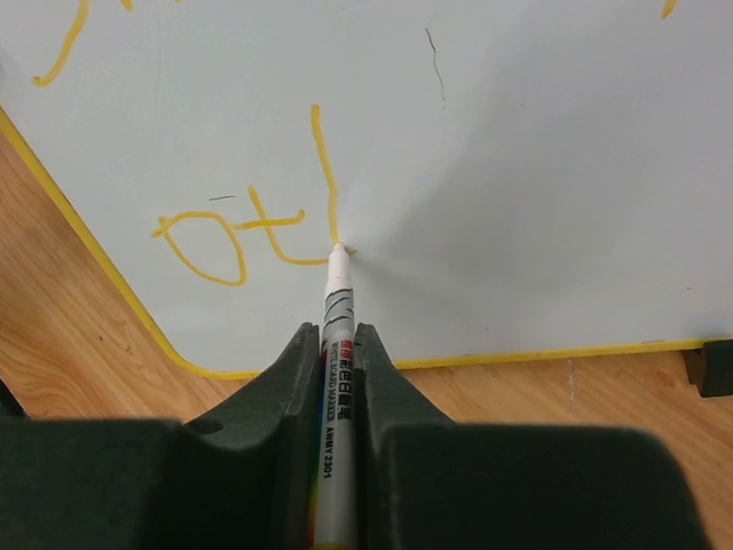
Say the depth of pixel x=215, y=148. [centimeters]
around 17.3cm
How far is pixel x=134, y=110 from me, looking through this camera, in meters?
around 0.165m
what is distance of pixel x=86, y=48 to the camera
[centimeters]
around 15.2cm
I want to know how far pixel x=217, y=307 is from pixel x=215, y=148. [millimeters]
around 82mm
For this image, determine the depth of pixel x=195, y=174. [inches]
around 7.1in
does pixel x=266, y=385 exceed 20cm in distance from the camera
no
